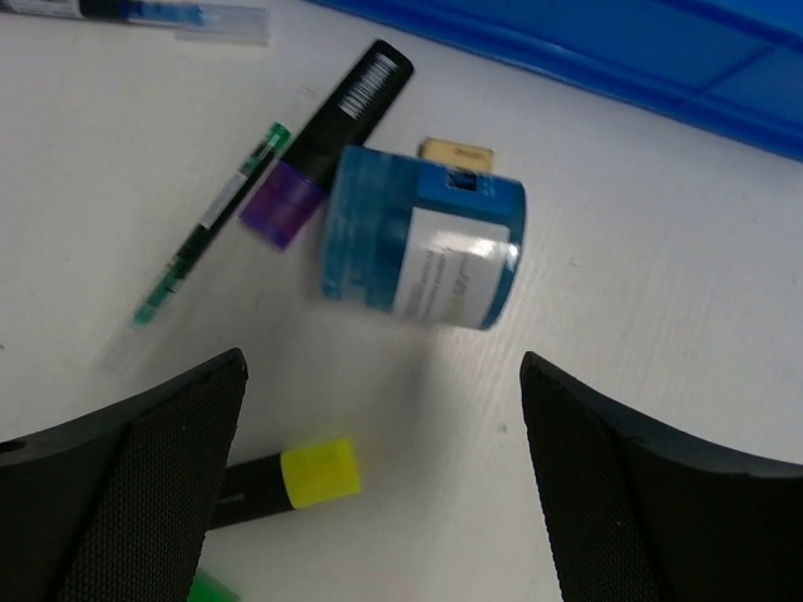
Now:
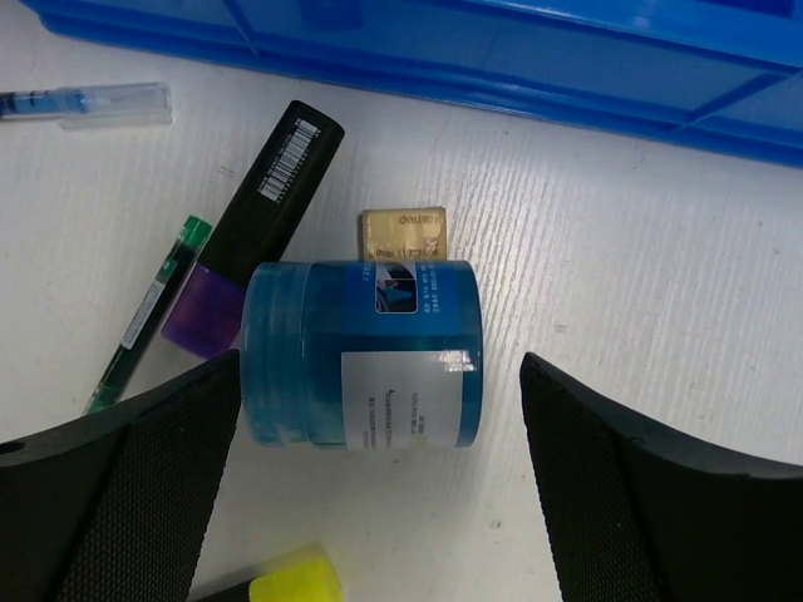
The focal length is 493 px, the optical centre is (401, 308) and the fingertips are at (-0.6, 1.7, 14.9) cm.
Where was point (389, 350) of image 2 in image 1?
[453, 214]
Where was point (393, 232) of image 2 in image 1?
[449, 159]
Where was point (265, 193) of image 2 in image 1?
[345, 109]
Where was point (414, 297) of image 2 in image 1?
[476, 184]
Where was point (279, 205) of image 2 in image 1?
[356, 121]
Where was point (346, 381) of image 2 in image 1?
[414, 235]
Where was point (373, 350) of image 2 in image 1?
[440, 211]
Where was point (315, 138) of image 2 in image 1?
[391, 71]
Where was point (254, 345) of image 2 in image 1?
[342, 202]
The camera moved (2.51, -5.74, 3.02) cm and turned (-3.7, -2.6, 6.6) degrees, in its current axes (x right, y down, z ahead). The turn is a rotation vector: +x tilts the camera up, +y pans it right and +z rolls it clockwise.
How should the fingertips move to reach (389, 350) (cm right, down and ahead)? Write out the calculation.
Match in image 1: (453, 214)
Lens distortion: small
Without the rotation = (453, 214) rotated by (3.7, 2.6, -6.6) degrees = (463, 173)
Shift in y = 173 - 350 = -177 px
Pixels from centre = 173 - 308 = -135 px
Depth = (focal length * move down - pixels from centre * move ahead) / shift = (493 * (-5.74) - (-135) * 3.02) / (-177) = (-2829.82 - (-407.7)) / (-177) = -2422.12 / (-177) = 13.7 cm
Right of the camera = (x - centre x) * depth / focal length = (389 - 401) * 13.7 / 493 = -0.3 cm
Down from the camera = (y - centre y) * depth / focal length = (350 - 308) * 13.7 / 493 = 1.2 cm
From the fingertips = (right, down, depth) - fingertips = (-0.3, 1.2, 13.7) - (-0.6, 1.7, 14.9) = (0.3, -0.5, -1.2) cm
Between the fingers? maybe
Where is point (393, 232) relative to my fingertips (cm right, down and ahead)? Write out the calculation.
Match in image 1: (449, 159)
Lens distortion: small
Without the rotation = (449, 159) rotated by (3.7, 2.6, -6.6) degrees = (453, 117)
Shift in y = 117 - 232 = -115 px
Pixels from centre = 117 - 308 = -191 px
Depth = (focal length * move down - pixels from centre * move ahead) / shift = (493 * (-5.74) - (-191) * 3.02) / (-115) = (-2829.82 - (-576.82)) / (-115) = -2253 / (-115) = 19.6 cm
Right of the camera = (x - centre x) * depth / focal length = (393 - 401) * 19.6 / 493 = -0.3 cm
Down from the camera = (y - centre y) * depth / focal length = (232 - 308) * 19.6 / 493 = -3.0 cm
From the fingertips = (right, down, depth) - fingertips = (-0.3, -3.0, 19.6) - (-0.6, 1.7, 14.9) = (0.3, -4.7, 4.7) cm
Between the fingers? no
